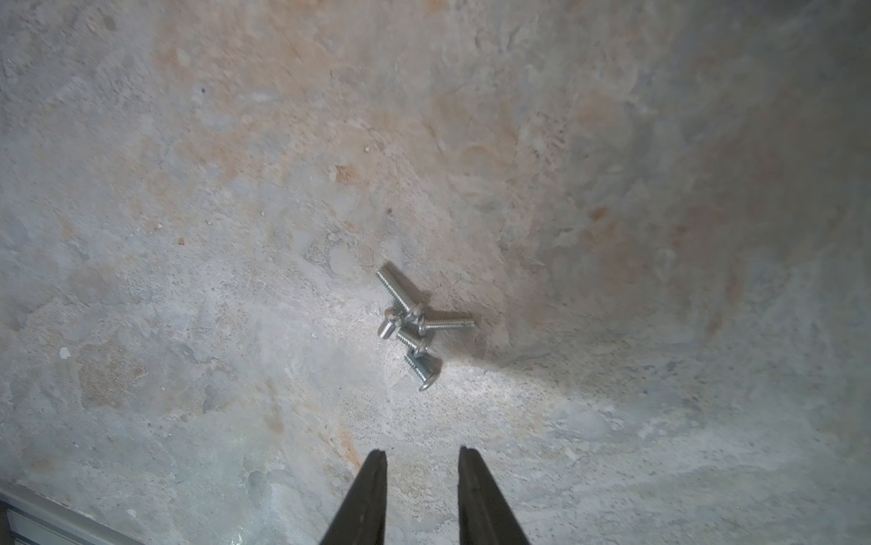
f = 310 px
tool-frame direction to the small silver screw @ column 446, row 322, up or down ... up
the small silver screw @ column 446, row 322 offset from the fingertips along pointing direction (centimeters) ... 4.3
